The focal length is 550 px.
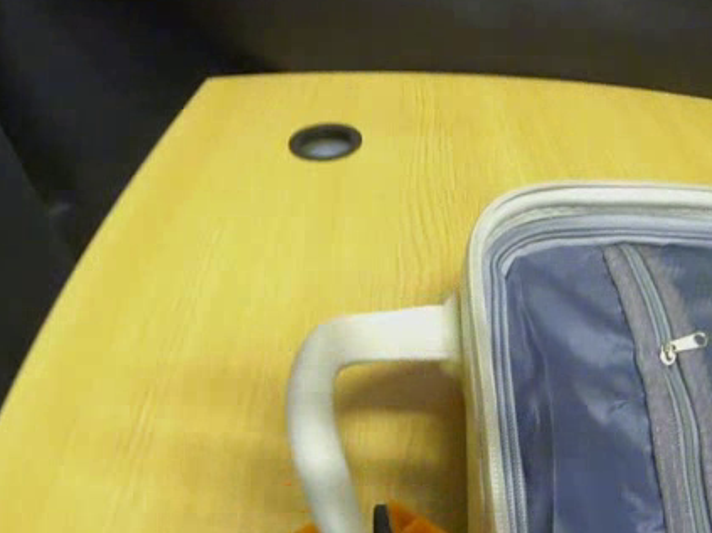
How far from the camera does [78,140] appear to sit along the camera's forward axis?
51.0cm

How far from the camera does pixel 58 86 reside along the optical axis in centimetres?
45.9

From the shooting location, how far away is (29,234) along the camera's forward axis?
0.474m

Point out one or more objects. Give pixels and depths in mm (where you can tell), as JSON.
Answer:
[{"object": "wooden table", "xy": [170, 352], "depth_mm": 253}, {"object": "zipped mesh divider", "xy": [692, 469]}]

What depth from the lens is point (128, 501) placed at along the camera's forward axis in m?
0.195

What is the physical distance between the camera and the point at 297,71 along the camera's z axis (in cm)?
49.2

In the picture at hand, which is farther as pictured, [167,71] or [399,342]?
[167,71]

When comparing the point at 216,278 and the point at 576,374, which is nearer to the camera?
the point at 576,374

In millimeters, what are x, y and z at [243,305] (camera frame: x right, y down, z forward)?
(-59, 23, 274)

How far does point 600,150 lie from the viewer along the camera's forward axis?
0.363 m

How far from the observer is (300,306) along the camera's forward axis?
271mm

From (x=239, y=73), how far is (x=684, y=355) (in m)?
0.479

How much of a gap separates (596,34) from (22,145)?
0.605 meters

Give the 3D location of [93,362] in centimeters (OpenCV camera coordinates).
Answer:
(-13.7, 5.5, 24.9)

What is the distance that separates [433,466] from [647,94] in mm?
452

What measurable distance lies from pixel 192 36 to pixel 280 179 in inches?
9.50

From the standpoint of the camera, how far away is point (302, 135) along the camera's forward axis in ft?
1.297

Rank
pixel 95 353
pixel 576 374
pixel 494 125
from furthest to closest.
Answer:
pixel 494 125 → pixel 95 353 → pixel 576 374
